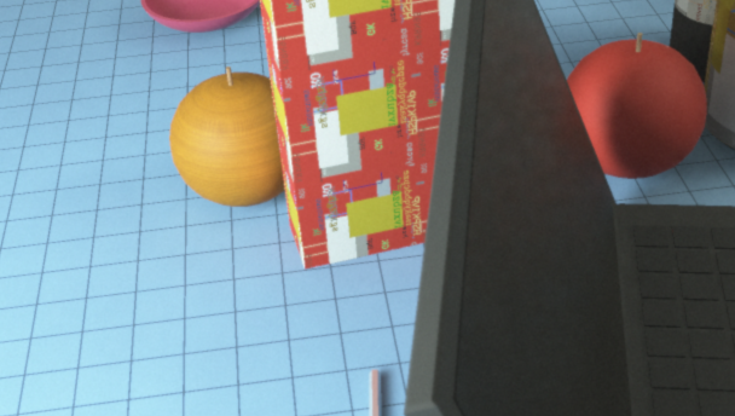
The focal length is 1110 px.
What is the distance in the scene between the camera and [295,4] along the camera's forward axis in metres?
0.477

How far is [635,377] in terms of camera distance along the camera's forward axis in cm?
47.6

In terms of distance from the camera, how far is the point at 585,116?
1.892 feet

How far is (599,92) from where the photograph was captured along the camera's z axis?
0.571 m

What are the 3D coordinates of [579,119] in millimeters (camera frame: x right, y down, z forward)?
(103, -43, 536)

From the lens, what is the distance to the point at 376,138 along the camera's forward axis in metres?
0.529

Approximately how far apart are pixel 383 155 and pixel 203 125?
0.099 meters

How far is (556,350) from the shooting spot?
357 millimetres

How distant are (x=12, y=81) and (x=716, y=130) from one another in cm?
45.0

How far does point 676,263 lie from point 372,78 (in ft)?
0.565

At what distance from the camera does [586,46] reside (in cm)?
72.9

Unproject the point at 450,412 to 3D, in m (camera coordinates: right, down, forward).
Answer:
(0.018, 0.046, 0.246)

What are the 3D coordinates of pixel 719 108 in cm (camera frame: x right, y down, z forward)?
(19.7, -5.6, 61.5)

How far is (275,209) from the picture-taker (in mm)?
607

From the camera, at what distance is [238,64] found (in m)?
0.737
